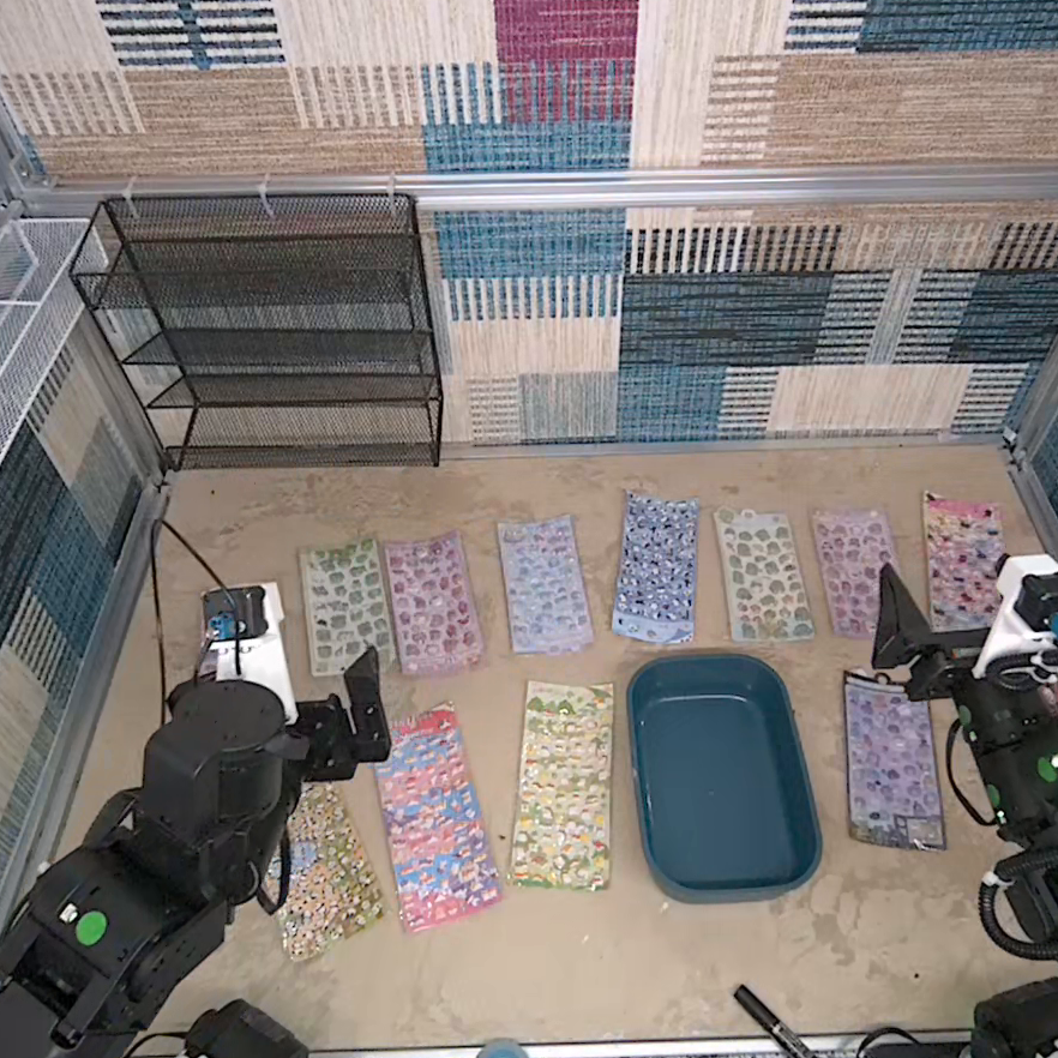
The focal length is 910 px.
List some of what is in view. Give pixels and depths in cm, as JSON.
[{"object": "black wire mesh shelf", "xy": [250, 328], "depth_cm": 112.0}]
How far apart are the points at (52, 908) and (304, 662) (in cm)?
56.6
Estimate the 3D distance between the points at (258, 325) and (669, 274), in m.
0.503
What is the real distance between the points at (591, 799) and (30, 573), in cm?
64.7
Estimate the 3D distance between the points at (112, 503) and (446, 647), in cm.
49.8
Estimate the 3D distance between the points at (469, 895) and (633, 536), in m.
0.469
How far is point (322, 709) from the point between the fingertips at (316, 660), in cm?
11.1
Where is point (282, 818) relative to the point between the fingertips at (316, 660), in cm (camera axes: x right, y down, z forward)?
1.9, 7.5, -14.6
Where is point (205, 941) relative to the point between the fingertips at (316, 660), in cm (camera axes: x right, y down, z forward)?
-0.1, 11.8, -21.4
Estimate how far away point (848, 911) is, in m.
0.854
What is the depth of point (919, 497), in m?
1.162
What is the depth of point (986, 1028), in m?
0.682
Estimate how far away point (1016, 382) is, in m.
1.203
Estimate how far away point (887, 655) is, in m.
0.677
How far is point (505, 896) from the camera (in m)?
0.865
